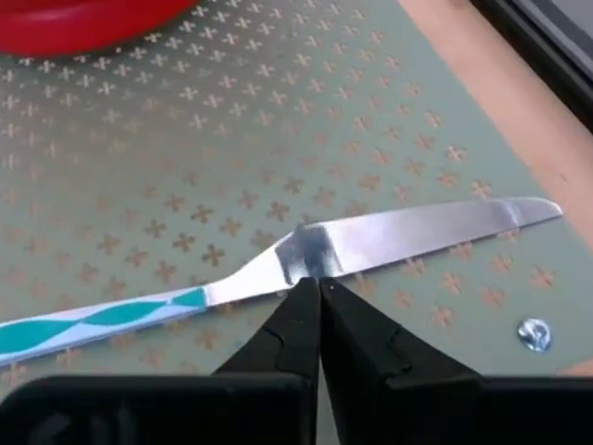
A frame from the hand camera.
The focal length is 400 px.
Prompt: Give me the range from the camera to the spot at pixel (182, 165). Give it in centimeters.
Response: 13.7

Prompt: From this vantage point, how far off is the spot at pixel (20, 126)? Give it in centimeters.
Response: 14.8

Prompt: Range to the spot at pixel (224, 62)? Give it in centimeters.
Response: 16.1

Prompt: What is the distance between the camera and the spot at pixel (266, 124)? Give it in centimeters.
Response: 14.5

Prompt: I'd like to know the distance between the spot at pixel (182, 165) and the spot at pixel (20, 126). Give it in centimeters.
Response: 7.1

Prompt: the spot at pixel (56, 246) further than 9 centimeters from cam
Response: Yep.

